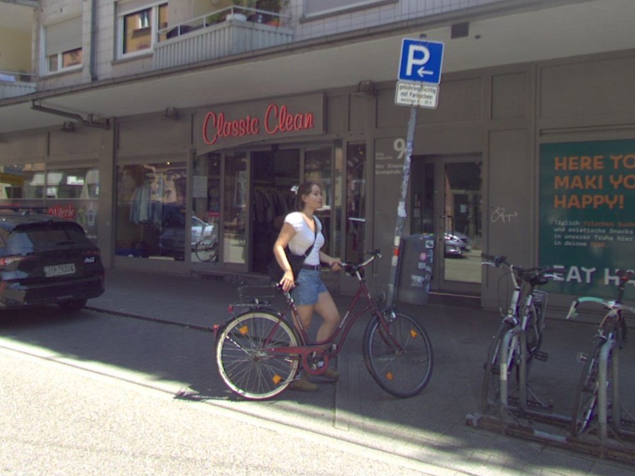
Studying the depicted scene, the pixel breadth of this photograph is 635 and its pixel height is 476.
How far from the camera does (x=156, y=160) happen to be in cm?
1321

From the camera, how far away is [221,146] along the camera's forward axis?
12068 mm

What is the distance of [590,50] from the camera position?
850cm

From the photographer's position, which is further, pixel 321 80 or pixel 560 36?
pixel 321 80

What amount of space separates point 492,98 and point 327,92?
2.75 meters

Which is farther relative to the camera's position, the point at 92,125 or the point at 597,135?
the point at 92,125

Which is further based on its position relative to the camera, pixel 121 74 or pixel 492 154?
pixel 121 74

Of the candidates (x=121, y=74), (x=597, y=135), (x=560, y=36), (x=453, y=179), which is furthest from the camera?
(x=121, y=74)

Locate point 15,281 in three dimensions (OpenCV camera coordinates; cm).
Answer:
(-369, 53, 749)

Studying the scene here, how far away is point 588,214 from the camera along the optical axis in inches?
343

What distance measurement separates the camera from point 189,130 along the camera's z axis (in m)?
12.7

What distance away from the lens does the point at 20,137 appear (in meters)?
16.2

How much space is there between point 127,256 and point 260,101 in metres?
4.78

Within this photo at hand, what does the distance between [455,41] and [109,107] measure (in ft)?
27.8

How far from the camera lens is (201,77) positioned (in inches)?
403

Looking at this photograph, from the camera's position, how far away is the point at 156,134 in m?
13.3

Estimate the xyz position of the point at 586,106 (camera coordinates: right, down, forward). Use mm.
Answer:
(3403, -1654, 8645)

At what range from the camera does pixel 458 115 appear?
381 inches

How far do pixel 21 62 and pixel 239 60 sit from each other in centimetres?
1069

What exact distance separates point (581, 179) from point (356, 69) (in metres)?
3.37

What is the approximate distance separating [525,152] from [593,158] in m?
0.84

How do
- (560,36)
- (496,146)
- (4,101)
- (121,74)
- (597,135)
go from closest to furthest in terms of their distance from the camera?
1. (560,36)
2. (597,135)
3. (496,146)
4. (121,74)
5. (4,101)

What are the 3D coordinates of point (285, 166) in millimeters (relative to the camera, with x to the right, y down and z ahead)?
(-918, -1904, 17539)
